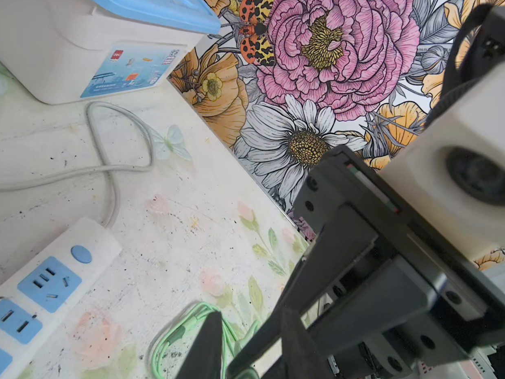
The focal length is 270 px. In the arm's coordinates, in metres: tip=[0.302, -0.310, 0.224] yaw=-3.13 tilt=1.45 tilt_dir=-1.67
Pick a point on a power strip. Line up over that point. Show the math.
Power strip: at (0, 317)
Spot straight below the gripper: (256, 328)
Offset right in the image ~ -0.064 m
Offset up in the image ~ 0.056 m
Image right, in the arm's axes = (cos(yaw), sin(yaw)) = (cos(-3.13), sin(-3.13)) = (-1.000, -0.012)
Image up, in the arm's axes = (-sin(yaw), cos(yaw)) = (0.012, -1.000)
Move = offset right * image right + offset up * image up = -0.064 * (-1.000, -0.012) + 0.056 * (0.012, -1.000) = (0.065, -0.055) m
Goal = tip + move = (0.302, -0.310) + (0.065, -0.055) = (0.367, -0.365) m
Length of the move = sqrt(0.065**2 + (-0.055)**2) = 0.085 m
Lined up before the move (within 0.02 m)? 0.085 >= 0.02, so no
